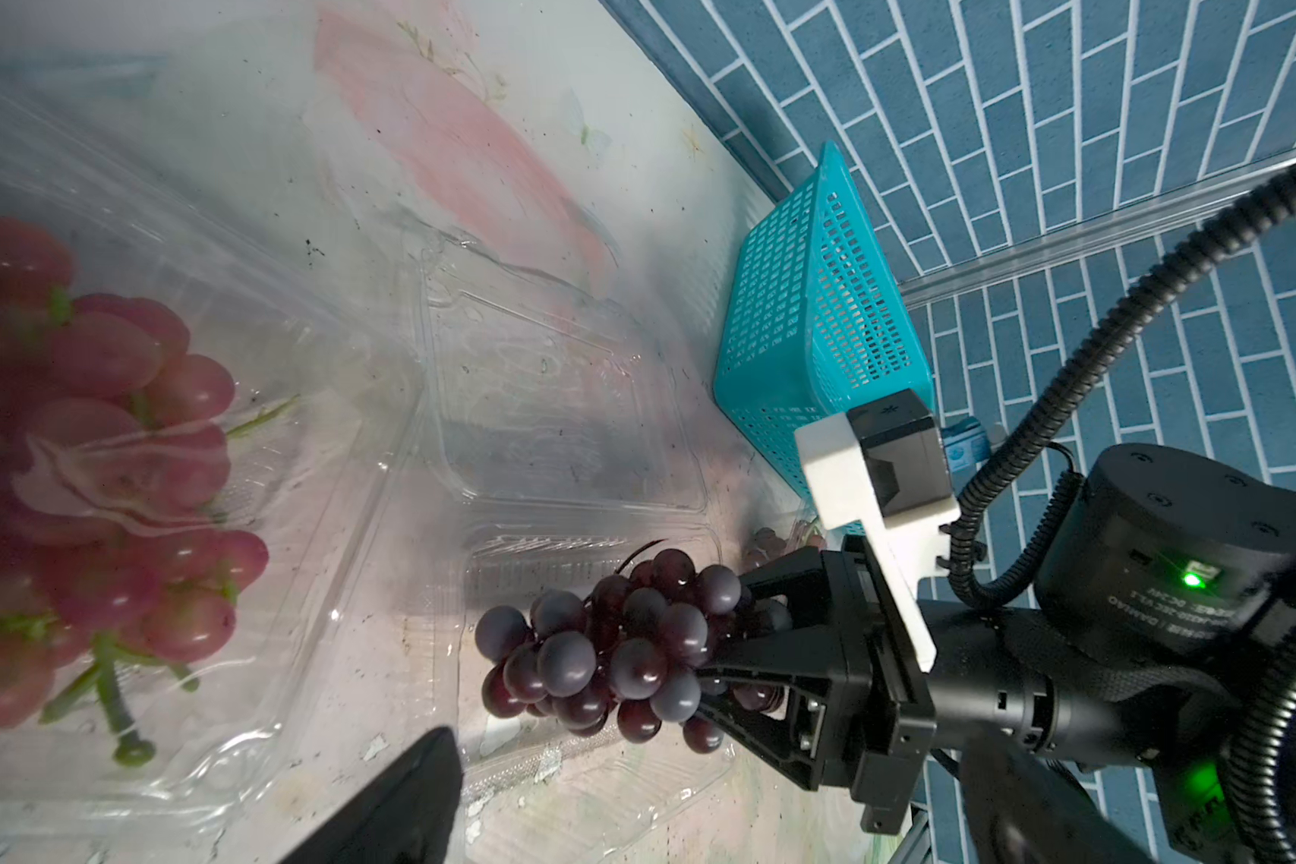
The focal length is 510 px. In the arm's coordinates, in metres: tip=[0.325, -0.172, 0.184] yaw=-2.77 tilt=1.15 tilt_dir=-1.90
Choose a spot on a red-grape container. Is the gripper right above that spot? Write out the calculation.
Red-grape container: pixel (121, 609)
Going straight down, the gripper lands at: (327, 670)
Error right in the picture ≈ -0.062 m
Error up in the picture ≈ 0.020 m
Picture right, in the arm's axes = (cos(yaw), sin(yaw)) = (cos(-2.77), sin(-2.77)) = (-0.932, -0.363)
Picture up, in the arm's axes = (-sin(yaw), cos(yaw)) = (0.363, -0.932)
Move = error right × picture right + error up × picture up = -0.062 × (-0.932, -0.363) + 0.020 × (0.363, -0.932) = (0.065, 0.004) m
Goal = tip + move = (0.325, -0.172) + (0.065, 0.004) = (0.390, -0.168) m
Length of the move = √(0.065² + 0.004²) = 0.065 m
Lined up (within 0.02 m)? 0.065 ≥ 0.02, so no
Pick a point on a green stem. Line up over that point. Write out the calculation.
Green stem: pixel (243, 429)
Going straight down, the gripper lands at: (327, 670)
Error right in the picture ≈ -0.042 m
Error up in the picture ≈ 0.077 m
Picture right, in the arm's axes = (cos(yaw), sin(yaw)) = (cos(-2.77), sin(-2.77)) = (-0.932, -0.363)
Picture up, in the arm's axes = (-sin(yaw), cos(yaw)) = (0.363, -0.932)
Move = error right × picture right + error up × picture up = -0.042 × (-0.932, -0.363) + 0.077 × (0.363, -0.932) = (0.067, -0.057) m
Goal = tip + move = (0.325, -0.172) + (0.067, -0.057) = (0.392, -0.229) m
Length of the move = √(0.067² + (-0.057)²) = 0.088 m
Lined up before the move (within 0.02 m)? 0.088 ≥ 0.02, so no
